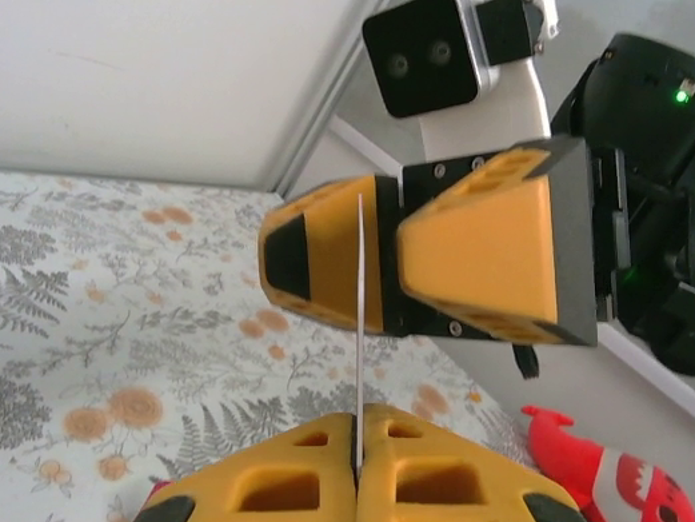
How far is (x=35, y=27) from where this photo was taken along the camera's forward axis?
547 millimetres

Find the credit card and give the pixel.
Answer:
(360,321)

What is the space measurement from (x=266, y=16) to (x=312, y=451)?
784mm

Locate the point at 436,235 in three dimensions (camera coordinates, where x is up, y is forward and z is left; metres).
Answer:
(0.006, 0.118, -0.020)

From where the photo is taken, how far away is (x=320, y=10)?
0.82m

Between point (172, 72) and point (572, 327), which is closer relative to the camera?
point (572, 327)

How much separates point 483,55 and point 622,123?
82mm

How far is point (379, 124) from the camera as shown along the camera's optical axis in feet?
3.08

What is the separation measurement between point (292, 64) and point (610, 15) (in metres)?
0.48

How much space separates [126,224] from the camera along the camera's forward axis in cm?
60.7

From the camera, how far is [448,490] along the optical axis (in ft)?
0.24

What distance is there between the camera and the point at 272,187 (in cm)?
97.4

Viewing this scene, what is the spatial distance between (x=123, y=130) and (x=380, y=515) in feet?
2.47

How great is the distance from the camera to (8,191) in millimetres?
539

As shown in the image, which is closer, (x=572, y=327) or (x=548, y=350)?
(x=572, y=327)

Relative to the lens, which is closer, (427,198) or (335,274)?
(335,274)

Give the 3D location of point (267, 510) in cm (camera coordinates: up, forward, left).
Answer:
(-3.4, 7.3, 1.1)

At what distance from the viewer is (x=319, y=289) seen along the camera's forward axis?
16.6cm
